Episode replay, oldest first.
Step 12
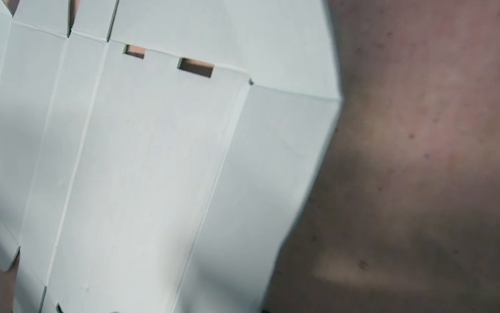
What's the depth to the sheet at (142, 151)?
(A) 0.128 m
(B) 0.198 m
(A)
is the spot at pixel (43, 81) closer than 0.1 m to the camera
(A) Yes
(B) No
(B)
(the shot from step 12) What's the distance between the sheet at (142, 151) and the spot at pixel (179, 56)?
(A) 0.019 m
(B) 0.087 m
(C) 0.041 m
(C)
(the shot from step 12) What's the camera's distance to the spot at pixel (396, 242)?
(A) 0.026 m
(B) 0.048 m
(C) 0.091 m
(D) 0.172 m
(C)
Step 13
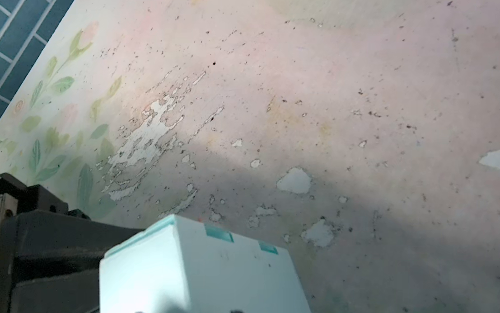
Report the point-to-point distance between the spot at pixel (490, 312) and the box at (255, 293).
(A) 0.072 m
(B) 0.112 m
(B)
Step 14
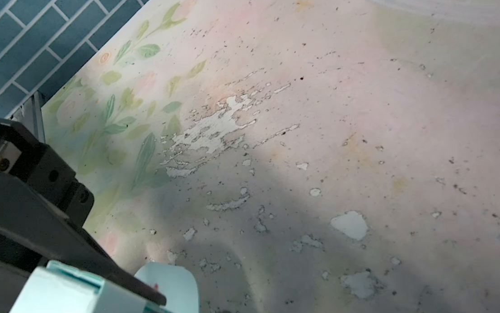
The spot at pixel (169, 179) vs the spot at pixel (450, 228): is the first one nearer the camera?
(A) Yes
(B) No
(B)
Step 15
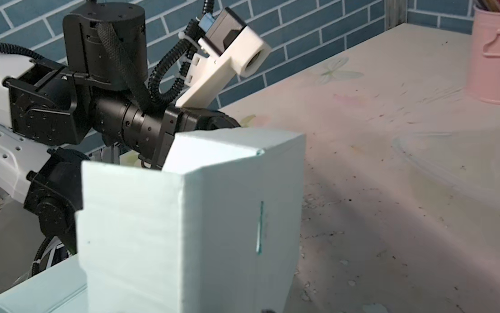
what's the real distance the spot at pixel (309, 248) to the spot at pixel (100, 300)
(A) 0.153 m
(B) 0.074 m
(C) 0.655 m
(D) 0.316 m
(D)
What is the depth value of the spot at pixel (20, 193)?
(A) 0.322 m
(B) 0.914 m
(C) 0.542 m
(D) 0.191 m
(A)
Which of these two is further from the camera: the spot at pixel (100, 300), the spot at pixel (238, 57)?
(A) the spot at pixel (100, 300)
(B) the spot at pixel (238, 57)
(B)
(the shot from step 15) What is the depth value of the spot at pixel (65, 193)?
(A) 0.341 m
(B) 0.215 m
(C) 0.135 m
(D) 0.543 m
(A)
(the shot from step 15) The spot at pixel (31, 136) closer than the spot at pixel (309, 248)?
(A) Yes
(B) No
(A)
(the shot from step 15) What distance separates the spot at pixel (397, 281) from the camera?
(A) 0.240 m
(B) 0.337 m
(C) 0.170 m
(B)
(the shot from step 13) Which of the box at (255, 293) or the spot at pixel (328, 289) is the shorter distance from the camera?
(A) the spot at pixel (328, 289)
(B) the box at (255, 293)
(B)
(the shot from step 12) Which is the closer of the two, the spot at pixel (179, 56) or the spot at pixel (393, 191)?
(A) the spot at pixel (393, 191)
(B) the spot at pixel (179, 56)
(A)
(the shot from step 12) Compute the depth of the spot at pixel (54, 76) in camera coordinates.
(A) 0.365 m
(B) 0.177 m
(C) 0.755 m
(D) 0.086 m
(B)
